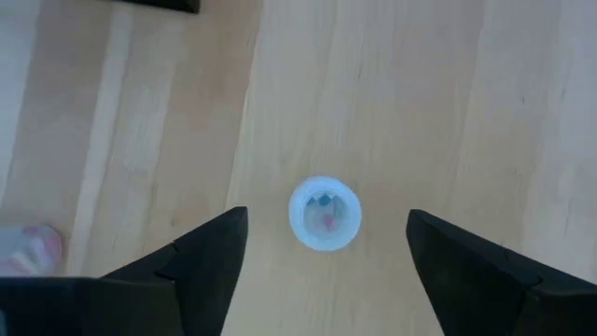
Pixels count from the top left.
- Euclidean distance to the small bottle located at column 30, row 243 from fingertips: 183 millimeters
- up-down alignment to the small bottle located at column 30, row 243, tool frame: down: 44 millimeters
